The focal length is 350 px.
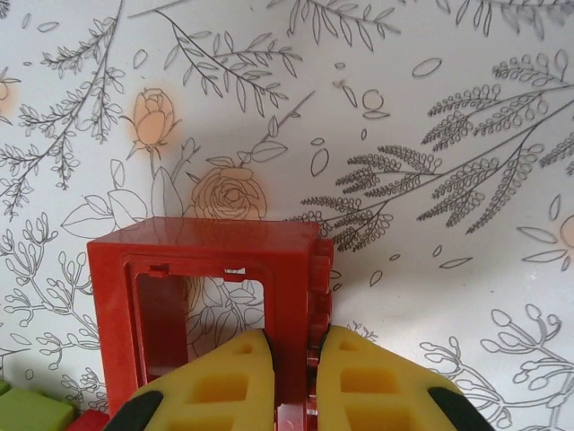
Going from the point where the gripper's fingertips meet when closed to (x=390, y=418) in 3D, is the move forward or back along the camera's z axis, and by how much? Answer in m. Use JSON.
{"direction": "back", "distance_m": 0.035}

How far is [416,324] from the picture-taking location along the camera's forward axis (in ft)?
0.361

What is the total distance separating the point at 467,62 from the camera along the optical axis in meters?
0.094

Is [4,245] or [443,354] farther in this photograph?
[4,245]

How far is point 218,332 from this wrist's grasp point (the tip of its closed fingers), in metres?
0.046

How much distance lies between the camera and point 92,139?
127 mm

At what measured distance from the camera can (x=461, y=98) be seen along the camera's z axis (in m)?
0.096

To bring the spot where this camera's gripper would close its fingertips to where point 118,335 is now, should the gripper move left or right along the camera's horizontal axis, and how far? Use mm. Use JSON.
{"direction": "left", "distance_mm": 47}

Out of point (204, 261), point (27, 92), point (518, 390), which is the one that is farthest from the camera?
point (27, 92)

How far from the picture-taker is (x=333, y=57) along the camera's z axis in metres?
0.102

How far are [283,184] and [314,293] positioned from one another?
0.122ft

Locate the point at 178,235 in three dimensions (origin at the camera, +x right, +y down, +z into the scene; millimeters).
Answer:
(-30, 6, 96)

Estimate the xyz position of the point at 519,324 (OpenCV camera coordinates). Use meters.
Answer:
(0.068, 0.032, 0.102)

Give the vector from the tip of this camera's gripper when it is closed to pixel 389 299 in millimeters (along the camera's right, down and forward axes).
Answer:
(30, -9, 17)

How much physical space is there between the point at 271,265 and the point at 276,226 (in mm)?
27

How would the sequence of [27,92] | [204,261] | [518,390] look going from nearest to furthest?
[204,261] < [518,390] < [27,92]

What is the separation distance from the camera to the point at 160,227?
0.107 meters

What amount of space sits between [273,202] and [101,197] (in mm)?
67

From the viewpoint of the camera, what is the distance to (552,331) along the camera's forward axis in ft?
0.329

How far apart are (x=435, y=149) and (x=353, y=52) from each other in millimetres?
36

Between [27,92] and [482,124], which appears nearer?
[482,124]

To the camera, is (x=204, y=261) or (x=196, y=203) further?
(x=196, y=203)

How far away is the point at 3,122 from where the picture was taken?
0.136m

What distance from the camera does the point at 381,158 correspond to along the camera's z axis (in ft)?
0.340

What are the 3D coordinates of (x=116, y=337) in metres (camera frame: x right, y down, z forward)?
(-0.047, 0.033, 0.093)

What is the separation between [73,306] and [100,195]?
2.01 inches

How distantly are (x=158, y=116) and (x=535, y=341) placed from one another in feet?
0.454
